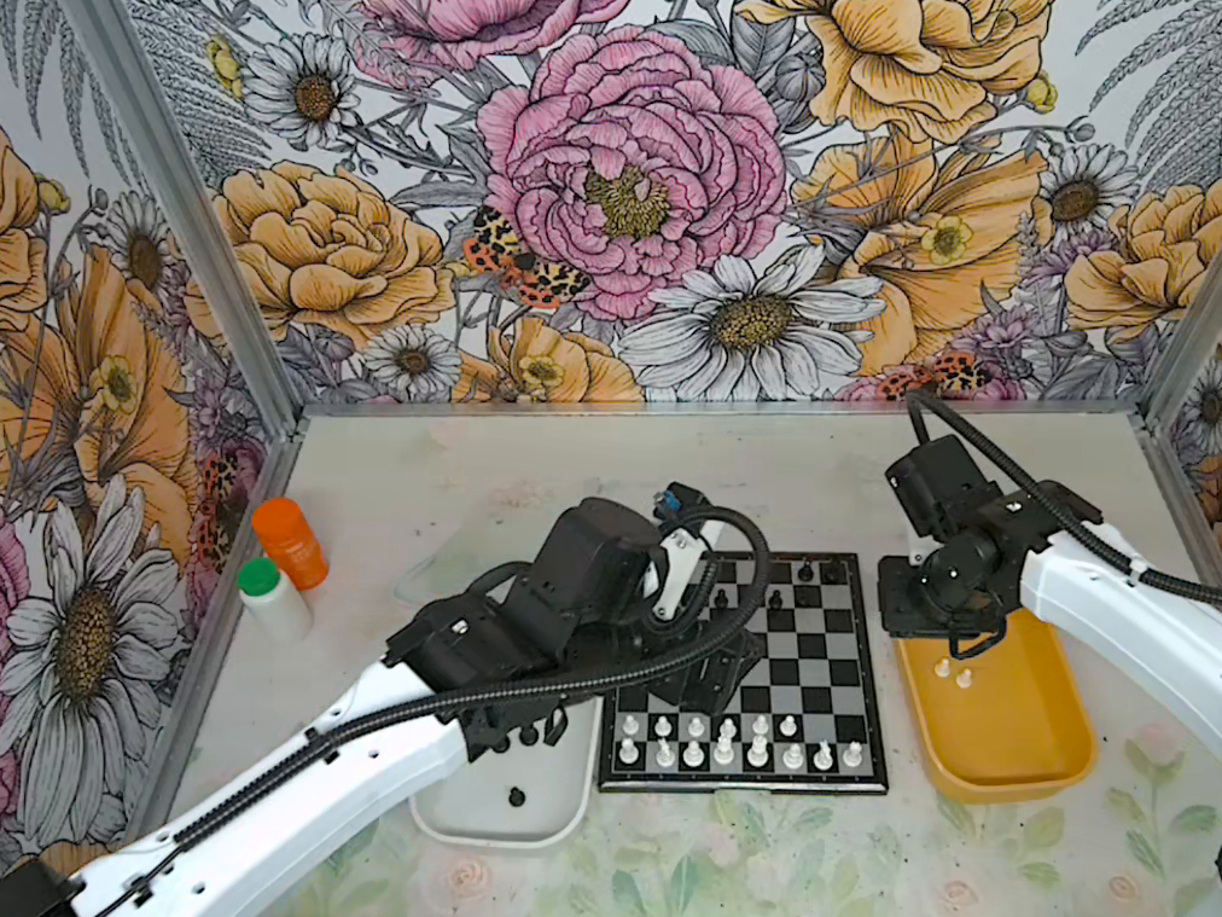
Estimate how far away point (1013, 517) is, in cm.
61.6
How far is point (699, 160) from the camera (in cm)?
101.6
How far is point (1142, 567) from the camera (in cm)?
54.8
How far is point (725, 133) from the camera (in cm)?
99.7
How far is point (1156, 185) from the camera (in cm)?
104.7
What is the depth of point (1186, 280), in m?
1.144
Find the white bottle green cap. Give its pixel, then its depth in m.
(281, 613), 0.971 m
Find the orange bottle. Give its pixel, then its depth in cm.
(290, 538), 100.3 cm
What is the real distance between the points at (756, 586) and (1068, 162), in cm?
74.3
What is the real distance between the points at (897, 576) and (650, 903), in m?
0.373
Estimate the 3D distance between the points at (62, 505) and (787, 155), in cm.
80.1
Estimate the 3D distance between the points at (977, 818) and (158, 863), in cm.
71.1
